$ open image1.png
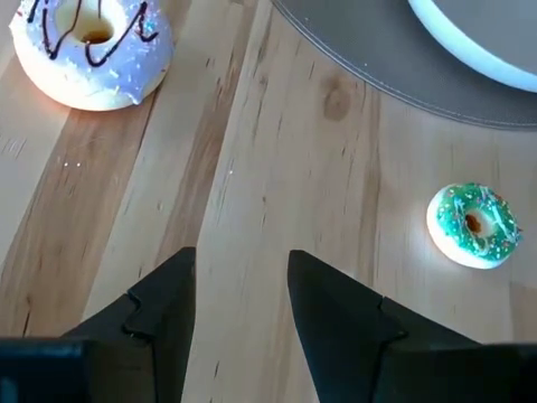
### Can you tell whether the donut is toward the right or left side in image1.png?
right

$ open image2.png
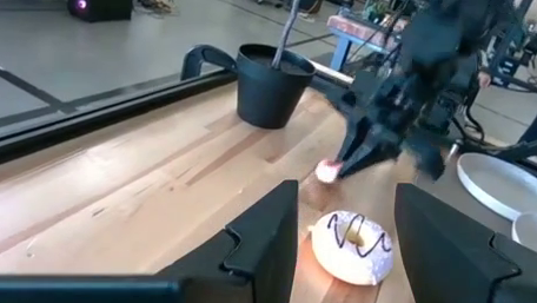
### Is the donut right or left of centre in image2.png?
right

